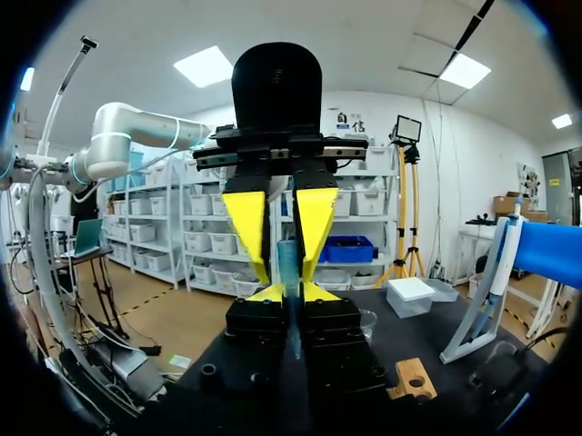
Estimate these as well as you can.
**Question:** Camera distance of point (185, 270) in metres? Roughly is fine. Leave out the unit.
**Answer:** 2.0

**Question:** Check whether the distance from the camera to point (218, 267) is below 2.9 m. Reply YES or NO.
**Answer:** YES

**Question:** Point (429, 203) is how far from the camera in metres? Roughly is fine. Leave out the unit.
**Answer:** 2.0

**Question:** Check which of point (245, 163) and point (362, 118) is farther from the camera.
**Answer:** point (362, 118)

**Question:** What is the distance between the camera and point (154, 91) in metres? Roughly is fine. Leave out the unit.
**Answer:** 1.7

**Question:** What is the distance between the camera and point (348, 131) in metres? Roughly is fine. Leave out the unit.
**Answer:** 2.2

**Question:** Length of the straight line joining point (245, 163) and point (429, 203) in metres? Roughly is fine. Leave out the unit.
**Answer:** 2.6

